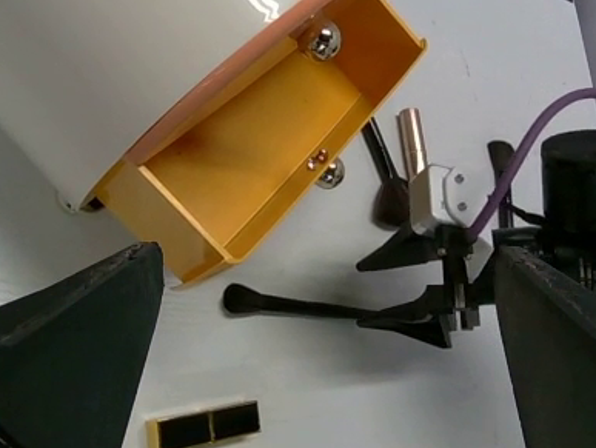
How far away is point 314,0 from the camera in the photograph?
0.255m

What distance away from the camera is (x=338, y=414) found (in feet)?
1.645

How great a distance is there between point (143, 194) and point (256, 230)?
72 millimetres

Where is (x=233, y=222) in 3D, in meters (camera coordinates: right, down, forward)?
(-0.039, -0.001, 0.375)

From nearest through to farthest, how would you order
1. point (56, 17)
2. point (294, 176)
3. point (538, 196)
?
point (56, 17), point (294, 176), point (538, 196)

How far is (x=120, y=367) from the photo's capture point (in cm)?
13.0

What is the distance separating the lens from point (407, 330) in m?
0.490

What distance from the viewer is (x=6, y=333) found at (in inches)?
3.68

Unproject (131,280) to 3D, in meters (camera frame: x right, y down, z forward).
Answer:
(-0.036, 0.012, 0.135)

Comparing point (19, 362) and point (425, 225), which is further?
point (425, 225)

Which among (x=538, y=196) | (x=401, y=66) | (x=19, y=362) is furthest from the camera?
(x=538, y=196)

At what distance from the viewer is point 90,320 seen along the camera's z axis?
0.115 meters

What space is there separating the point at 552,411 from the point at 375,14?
346 mm

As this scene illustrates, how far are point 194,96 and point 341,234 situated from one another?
313mm

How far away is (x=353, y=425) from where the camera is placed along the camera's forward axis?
0.507 m

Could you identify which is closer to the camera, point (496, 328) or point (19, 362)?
point (19, 362)

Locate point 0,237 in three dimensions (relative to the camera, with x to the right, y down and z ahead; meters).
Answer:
(-0.191, 0.008, 0.406)

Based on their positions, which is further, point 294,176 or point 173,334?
point 173,334

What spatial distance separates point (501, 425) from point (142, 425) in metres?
0.355

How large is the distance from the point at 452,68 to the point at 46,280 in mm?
495

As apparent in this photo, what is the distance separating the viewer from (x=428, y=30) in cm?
68.6

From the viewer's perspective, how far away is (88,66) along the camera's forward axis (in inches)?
10.23

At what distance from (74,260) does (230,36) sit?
0.796ft
